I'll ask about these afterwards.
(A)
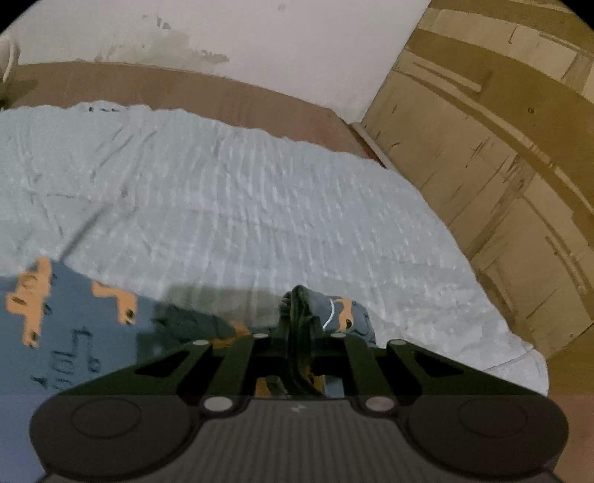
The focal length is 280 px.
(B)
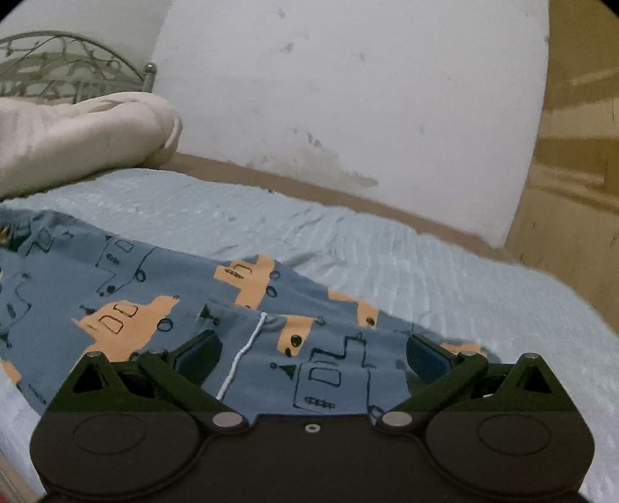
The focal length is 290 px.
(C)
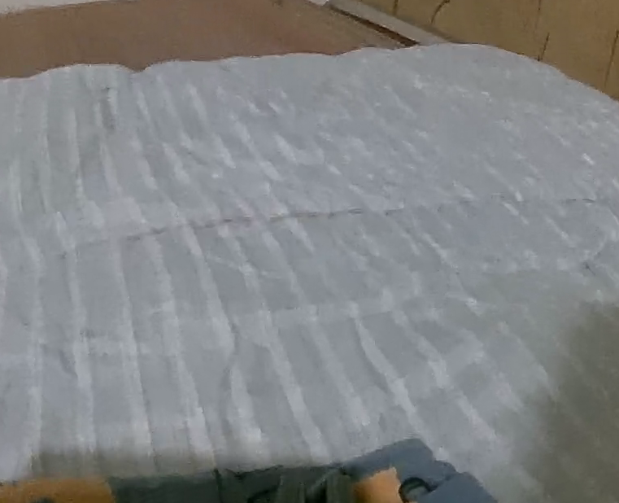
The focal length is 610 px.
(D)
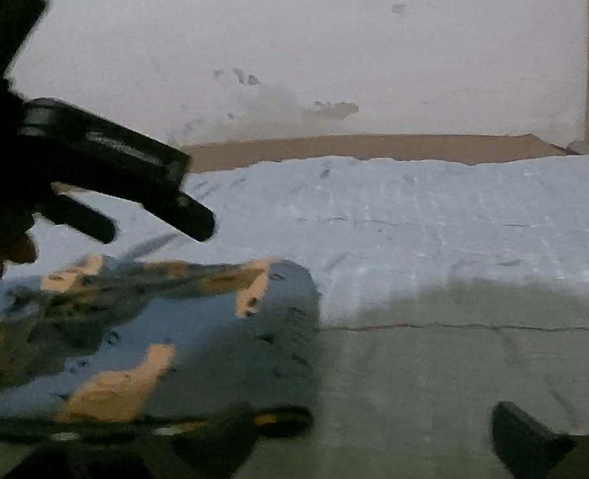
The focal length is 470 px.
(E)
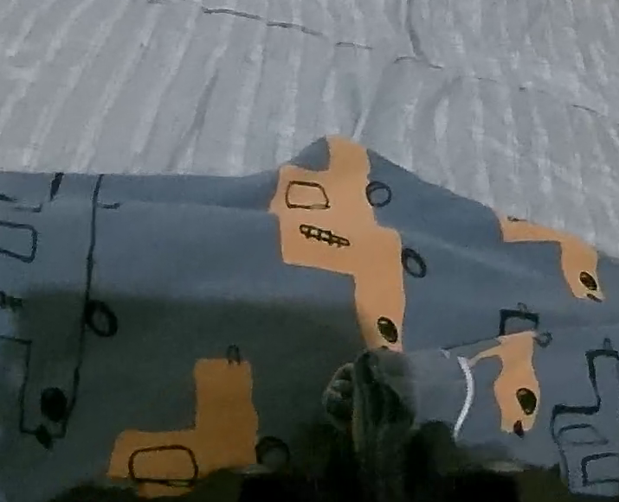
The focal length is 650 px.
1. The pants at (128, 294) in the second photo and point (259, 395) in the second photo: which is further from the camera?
The pants at (128, 294) in the second photo
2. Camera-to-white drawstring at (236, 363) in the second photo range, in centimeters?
14.2 cm
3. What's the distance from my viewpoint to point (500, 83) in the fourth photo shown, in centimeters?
131.7 cm
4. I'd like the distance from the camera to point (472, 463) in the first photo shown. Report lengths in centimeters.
3.2 cm
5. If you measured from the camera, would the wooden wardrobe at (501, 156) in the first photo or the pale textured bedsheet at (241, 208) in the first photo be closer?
The pale textured bedsheet
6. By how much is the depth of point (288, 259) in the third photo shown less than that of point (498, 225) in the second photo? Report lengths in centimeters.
97.2 cm
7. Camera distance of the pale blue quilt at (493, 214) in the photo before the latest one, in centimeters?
43.0 cm
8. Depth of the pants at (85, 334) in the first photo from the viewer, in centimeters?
16.0 cm
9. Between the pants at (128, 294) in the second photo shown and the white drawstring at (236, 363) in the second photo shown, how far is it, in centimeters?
9.4 cm
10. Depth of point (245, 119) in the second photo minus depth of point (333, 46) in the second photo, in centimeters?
22.6 cm
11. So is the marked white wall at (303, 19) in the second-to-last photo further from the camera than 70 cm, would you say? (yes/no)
Yes
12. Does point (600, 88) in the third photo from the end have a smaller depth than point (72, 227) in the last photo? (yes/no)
No
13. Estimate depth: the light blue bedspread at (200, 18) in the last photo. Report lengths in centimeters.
30.9 cm
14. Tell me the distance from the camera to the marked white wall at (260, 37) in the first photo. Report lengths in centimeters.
93.2 cm
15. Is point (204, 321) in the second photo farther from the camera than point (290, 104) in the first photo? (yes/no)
No
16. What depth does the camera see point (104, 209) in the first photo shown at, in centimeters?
26.3 cm
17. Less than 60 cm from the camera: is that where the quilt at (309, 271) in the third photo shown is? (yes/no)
Yes
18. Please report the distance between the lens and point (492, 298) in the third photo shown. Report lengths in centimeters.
27.4 cm
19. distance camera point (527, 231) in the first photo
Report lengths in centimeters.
50.0 cm
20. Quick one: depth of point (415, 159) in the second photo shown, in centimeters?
126.7 cm
